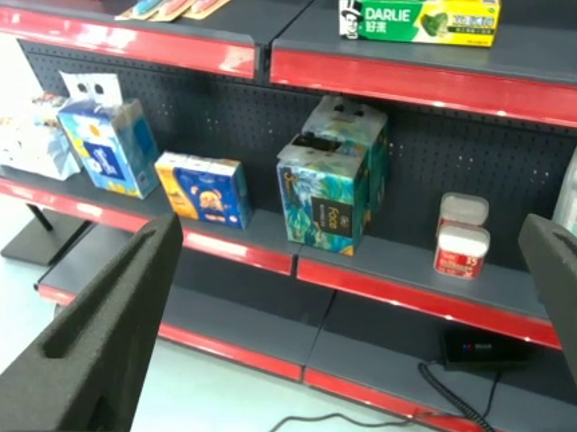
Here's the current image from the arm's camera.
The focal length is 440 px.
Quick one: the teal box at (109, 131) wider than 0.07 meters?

yes

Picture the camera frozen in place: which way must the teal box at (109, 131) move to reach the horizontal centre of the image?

right

